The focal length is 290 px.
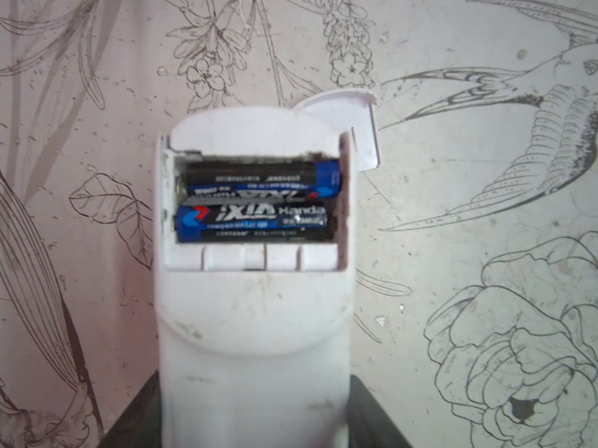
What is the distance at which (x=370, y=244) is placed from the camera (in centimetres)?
18.1

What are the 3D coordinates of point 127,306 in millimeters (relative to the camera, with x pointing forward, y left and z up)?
(167, 108, -49)

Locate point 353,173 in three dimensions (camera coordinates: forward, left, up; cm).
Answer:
(8.1, -1.4, 1.3)

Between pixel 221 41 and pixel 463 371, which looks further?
pixel 463 371

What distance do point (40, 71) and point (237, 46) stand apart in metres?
0.124

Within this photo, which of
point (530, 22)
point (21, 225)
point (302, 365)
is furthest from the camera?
point (530, 22)

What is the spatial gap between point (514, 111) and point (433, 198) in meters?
0.063

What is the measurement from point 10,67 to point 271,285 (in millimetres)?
218

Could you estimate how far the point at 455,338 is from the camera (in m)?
0.187

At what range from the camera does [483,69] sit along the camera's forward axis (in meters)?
0.184

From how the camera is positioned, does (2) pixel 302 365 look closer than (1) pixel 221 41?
Yes

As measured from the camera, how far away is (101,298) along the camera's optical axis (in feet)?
0.542

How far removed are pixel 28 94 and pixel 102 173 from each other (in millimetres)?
66

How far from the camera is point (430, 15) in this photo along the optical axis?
180 mm

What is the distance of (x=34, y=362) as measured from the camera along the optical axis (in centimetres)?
16.2

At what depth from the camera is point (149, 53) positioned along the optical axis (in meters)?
0.164

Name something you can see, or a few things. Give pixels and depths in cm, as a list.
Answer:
- white remote [253,355]: 7.6 cm

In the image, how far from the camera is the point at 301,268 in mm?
78
